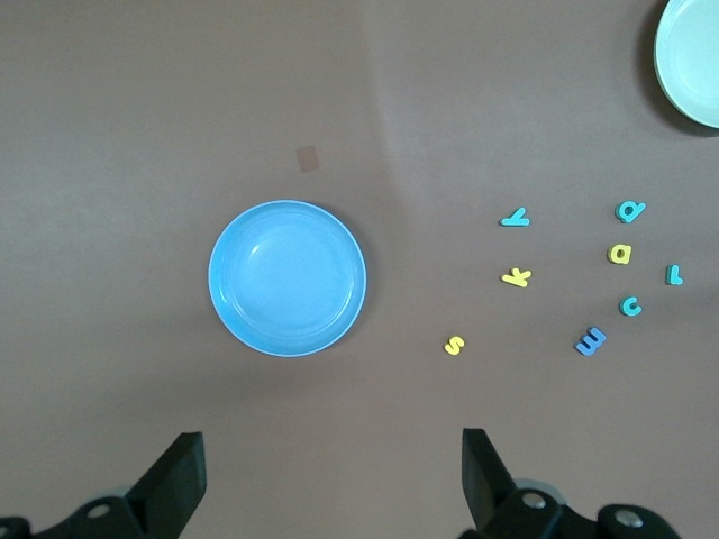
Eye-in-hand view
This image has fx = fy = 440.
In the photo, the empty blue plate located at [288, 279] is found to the left of the gripper.
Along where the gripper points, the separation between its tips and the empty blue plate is 401mm.
